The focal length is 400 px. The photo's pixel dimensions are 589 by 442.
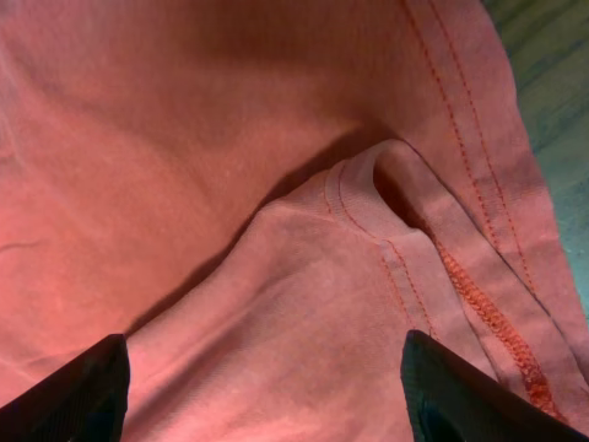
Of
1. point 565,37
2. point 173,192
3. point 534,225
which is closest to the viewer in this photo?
point 565,37

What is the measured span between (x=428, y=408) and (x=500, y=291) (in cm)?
7.5

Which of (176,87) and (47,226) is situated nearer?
(176,87)

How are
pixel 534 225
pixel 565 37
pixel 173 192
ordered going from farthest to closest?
pixel 173 192, pixel 534 225, pixel 565 37

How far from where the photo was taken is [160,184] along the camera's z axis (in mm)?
154

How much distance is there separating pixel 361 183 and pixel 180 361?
0.403 ft

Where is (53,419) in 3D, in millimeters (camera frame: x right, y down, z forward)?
(-38, 31, 60)

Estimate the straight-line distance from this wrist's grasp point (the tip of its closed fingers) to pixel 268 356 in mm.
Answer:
81

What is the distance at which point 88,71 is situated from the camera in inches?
5.56

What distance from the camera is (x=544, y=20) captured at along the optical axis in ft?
0.366

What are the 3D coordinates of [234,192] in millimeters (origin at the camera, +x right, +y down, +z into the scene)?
(-23, -11, 149)

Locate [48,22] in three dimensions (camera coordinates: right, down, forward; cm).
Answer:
(-9.0, -7.2, 13.7)

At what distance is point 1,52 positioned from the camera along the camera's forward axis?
145 mm

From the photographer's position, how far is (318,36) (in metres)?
0.123

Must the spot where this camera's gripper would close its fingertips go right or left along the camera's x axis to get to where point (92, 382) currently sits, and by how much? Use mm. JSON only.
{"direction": "left", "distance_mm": 31}

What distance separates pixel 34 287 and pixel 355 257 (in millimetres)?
161

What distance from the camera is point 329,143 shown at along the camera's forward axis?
0.443 feet

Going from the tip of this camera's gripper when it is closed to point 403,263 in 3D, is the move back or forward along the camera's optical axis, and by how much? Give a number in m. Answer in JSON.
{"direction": "forward", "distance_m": 0.050}

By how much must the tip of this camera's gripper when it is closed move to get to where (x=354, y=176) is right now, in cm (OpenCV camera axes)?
(2.7, -4.9, 3.5)

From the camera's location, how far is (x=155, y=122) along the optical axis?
14.4cm

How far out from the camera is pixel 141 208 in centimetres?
16.0

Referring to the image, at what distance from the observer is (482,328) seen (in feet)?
0.493

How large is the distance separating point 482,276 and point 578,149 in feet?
0.160

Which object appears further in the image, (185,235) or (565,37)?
(185,235)

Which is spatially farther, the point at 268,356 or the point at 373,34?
the point at 268,356

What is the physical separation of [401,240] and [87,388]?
0.342 feet

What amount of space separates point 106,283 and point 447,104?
159mm
